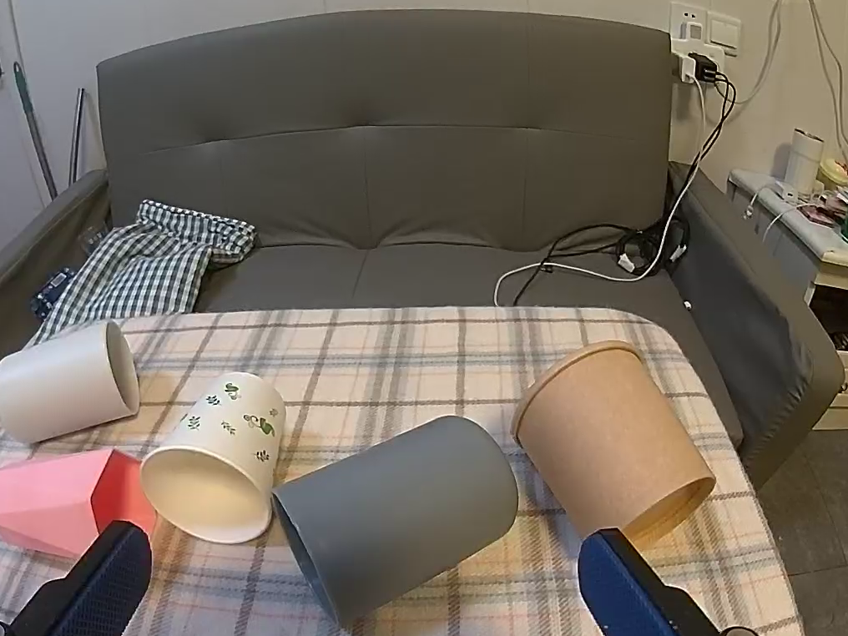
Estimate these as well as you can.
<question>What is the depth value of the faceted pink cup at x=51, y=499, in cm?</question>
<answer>22.7 centimeters.</answer>
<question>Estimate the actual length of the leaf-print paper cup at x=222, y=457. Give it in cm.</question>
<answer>9.6 centimeters.</answer>
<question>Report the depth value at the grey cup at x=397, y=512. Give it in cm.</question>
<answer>20.8 centimeters.</answer>
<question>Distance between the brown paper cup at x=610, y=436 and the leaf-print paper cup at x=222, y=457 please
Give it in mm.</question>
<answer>182 millimeters.</answer>
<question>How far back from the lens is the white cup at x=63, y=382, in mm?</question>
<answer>307 millimeters.</answer>
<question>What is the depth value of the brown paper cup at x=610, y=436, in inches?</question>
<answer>8.6 inches.</answer>
